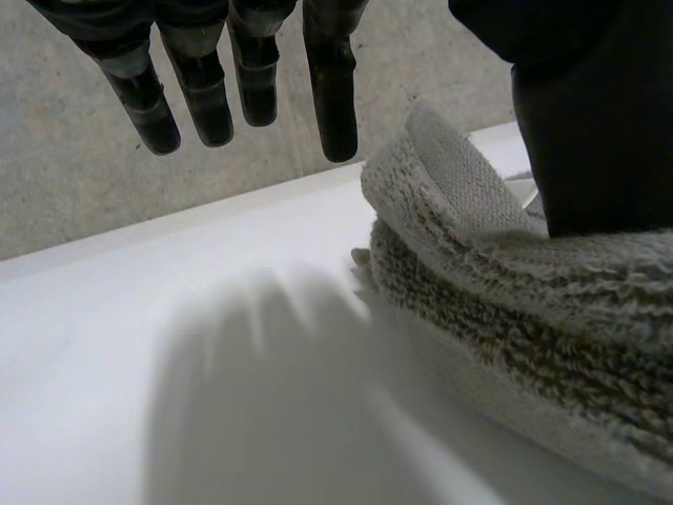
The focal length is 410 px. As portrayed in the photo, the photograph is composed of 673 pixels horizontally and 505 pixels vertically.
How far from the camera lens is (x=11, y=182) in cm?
52.2

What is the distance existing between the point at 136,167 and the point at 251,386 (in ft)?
1.649

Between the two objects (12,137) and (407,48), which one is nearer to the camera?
(12,137)

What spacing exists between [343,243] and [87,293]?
194mm

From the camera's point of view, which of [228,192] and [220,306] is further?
[228,192]

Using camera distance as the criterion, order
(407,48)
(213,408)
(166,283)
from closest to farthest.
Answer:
(213,408)
(166,283)
(407,48)

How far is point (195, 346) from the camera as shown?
0.636ft

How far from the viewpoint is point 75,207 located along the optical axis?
55.2 centimetres

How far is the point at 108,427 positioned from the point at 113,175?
492mm

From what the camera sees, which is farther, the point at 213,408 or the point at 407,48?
the point at 407,48

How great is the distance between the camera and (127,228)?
553 mm

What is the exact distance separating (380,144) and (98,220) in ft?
1.420

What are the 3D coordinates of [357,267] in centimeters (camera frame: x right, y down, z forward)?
(1.1, 0.7, 24.1)

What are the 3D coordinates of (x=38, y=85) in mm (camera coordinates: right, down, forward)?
(-369, -210, 504)

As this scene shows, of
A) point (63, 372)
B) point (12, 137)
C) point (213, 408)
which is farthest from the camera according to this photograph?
point (12, 137)

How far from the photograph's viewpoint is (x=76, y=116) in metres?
0.525

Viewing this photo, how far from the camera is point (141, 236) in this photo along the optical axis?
18.64 inches

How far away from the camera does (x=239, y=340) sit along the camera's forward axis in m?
0.191

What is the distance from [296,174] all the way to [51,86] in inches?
13.00

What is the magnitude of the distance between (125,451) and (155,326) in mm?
92

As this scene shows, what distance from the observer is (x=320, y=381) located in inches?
6.02

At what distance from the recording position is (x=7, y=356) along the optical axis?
8.97 inches

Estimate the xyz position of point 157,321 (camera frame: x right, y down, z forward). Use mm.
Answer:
(-100, 36, 227)
